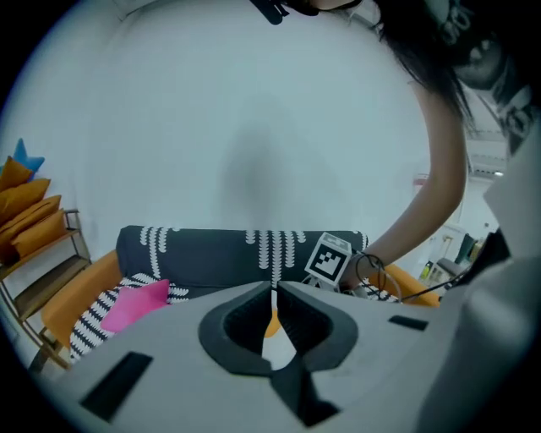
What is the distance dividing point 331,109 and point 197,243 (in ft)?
3.35

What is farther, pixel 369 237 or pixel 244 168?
pixel 369 237

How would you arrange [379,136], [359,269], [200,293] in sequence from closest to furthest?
[359,269] < [200,293] < [379,136]

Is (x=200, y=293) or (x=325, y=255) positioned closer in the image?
(x=325, y=255)

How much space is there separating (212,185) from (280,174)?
33.5 cm

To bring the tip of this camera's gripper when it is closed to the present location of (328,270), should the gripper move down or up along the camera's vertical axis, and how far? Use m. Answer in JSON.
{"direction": "down", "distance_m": 0.039}

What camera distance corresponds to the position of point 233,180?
0.58m

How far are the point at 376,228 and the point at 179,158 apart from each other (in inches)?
52.67

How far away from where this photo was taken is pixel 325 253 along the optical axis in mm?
211

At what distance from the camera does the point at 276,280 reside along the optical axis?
62.4 cm

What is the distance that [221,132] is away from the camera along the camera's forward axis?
515 millimetres

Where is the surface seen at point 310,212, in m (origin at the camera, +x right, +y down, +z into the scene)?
(0.215, -0.026, 0.687)

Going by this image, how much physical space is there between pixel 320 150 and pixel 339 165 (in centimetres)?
14.2

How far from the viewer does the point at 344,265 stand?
0.19 metres

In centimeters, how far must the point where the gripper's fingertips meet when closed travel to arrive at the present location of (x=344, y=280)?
18.6

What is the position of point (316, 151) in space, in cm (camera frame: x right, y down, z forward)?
(23.5, -34.6, 60.7)

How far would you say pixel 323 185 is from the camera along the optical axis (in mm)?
659

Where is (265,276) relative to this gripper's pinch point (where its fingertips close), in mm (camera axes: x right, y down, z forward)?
(-39, 252, 504)

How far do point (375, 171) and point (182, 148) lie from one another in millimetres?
1152

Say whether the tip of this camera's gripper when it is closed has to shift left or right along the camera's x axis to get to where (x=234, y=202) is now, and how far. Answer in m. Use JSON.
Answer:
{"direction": "left", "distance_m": 0.192}

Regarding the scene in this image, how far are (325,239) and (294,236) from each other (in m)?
0.44

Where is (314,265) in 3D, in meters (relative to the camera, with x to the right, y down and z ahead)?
(0.077, 0.086, 0.214)

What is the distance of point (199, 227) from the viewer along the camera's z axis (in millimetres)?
609

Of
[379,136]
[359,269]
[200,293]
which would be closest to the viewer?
[359,269]

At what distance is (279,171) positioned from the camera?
0.61 metres

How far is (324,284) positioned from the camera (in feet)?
0.66
